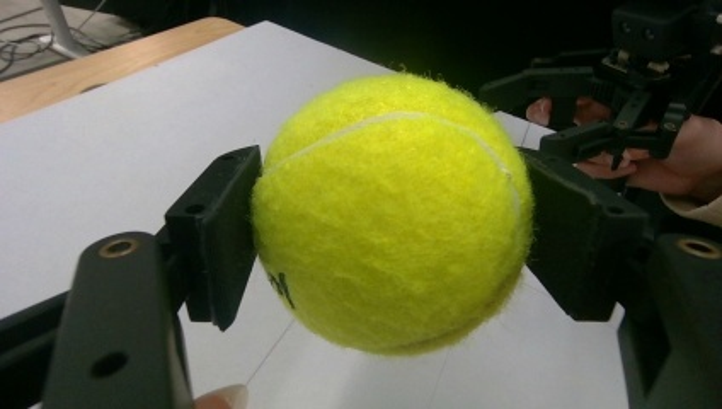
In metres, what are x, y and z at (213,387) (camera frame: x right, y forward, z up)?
(-0.074, 0.188, -0.094)

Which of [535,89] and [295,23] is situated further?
[295,23]

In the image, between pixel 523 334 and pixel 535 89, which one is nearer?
pixel 523 334

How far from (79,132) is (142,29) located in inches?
75.06

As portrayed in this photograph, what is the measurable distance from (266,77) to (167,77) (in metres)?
0.105

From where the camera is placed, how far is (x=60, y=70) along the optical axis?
408mm

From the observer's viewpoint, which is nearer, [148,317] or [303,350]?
[148,317]

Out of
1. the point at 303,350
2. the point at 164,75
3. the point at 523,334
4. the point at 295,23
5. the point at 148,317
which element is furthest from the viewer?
the point at 295,23

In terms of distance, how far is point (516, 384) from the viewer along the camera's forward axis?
0.718ft

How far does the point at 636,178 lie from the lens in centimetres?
30.1

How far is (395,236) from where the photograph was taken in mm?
60

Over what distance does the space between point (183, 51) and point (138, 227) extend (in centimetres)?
32.4

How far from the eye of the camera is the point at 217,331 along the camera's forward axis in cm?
20.9

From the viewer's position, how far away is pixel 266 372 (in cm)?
19.7

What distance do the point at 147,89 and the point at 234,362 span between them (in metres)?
0.307

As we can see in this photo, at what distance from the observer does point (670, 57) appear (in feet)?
0.753

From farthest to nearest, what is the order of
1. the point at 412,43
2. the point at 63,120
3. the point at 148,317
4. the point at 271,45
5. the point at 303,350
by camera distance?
the point at 412,43 → the point at 271,45 → the point at 63,120 → the point at 303,350 → the point at 148,317

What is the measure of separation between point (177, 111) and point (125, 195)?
121mm

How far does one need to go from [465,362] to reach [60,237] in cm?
26.7

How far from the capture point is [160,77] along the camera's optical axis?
0.395 metres

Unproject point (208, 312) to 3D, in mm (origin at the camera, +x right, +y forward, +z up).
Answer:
(-31, 76, -22)

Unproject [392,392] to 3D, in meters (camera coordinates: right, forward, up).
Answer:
(0.019, 0.202, -0.104)

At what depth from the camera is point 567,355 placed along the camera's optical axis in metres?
0.239
